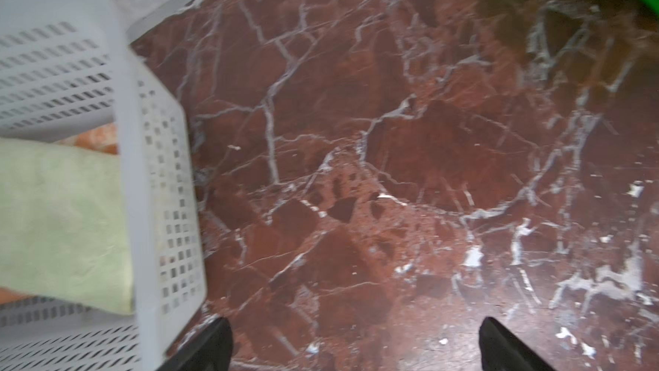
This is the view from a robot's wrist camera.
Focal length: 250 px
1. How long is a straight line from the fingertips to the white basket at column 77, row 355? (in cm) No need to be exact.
27 cm
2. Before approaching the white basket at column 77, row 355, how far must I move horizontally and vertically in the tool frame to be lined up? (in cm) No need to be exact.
left 23 cm, down 12 cm
